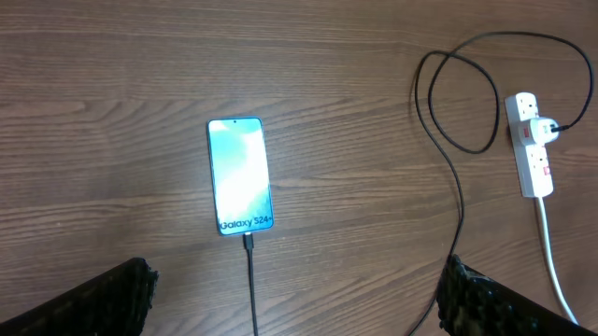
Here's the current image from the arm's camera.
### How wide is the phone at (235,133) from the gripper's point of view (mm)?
My estimate is 75 mm.

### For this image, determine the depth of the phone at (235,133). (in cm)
41.6 cm, roughly.

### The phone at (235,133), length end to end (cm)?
It comes to about 15.4 cm.

